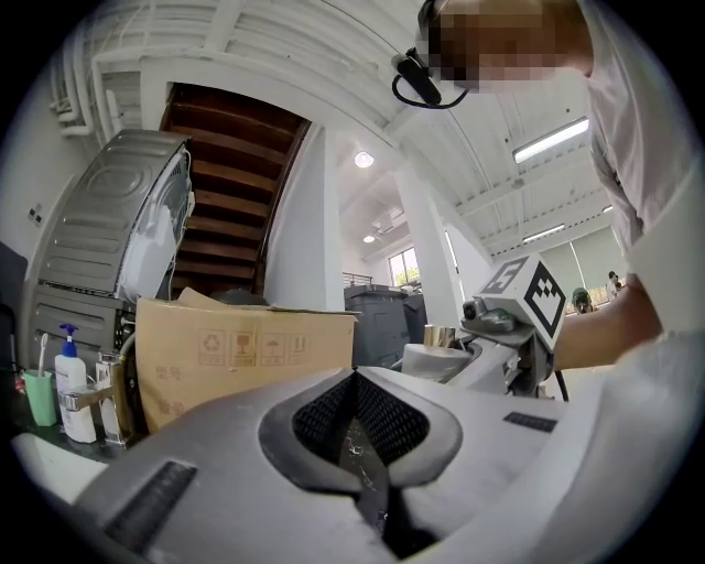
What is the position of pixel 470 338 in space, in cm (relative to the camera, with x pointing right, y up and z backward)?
(12.9, -6.3, -15.4)

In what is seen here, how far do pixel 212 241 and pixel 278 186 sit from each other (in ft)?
3.481

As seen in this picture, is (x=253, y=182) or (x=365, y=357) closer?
(x=365, y=357)

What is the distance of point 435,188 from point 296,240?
6.558ft

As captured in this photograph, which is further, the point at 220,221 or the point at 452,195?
the point at 452,195

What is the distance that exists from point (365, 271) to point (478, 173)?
3.078 meters

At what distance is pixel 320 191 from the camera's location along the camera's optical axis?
959 millimetres

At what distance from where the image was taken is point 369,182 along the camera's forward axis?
2.192 meters

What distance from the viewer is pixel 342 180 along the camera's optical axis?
213.6cm

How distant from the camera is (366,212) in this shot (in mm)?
2946

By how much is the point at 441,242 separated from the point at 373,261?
3137 millimetres

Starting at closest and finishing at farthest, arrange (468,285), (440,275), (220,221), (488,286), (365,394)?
(365,394)
(488,286)
(440,275)
(220,221)
(468,285)

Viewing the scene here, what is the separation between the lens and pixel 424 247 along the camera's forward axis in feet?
4.265

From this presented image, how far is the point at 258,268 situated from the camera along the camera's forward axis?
6.730 feet

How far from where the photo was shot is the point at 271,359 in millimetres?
313

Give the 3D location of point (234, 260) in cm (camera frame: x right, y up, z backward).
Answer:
(-154.9, 26.7, -189.0)

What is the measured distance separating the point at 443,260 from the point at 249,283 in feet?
8.041

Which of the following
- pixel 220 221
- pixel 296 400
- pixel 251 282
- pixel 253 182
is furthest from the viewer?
pixel 251 282

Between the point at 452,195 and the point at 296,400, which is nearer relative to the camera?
the point at 296,400

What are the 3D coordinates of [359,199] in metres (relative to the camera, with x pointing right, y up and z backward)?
(0.109, 1.319, -2.537)

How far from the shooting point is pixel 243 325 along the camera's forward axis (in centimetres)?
29.5

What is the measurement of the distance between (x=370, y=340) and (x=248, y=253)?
1840 mm

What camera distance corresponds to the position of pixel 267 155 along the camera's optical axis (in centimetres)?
126.0
